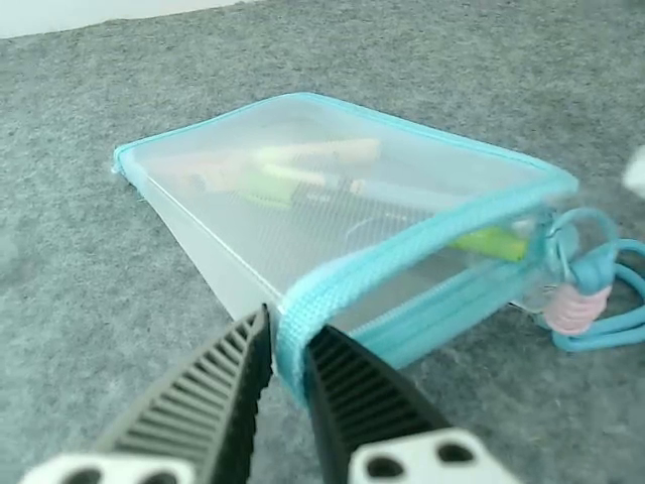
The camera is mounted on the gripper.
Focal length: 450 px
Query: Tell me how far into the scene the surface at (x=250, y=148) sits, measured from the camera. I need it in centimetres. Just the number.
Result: 25.1
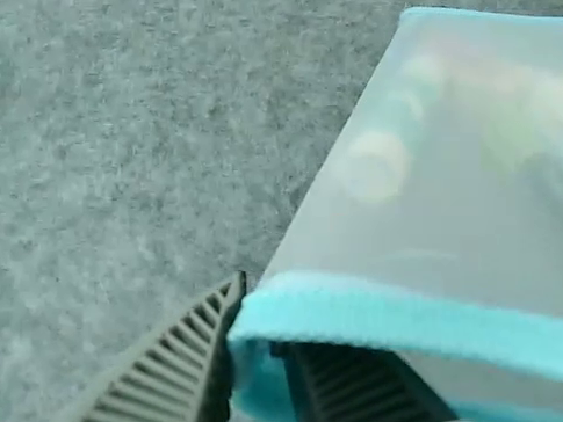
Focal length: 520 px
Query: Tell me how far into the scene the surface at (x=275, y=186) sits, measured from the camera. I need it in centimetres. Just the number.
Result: 21.9
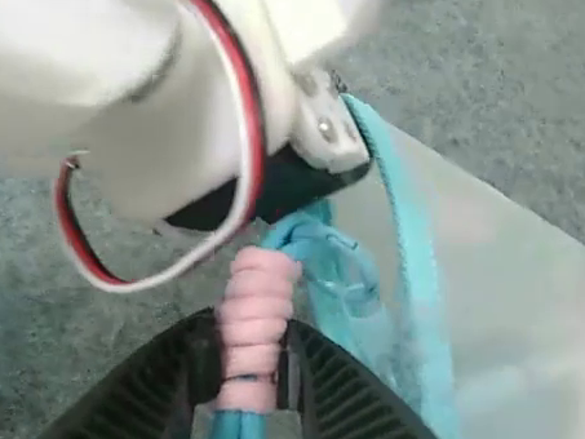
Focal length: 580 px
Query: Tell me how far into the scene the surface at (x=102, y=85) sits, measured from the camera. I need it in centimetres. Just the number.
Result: 8.6
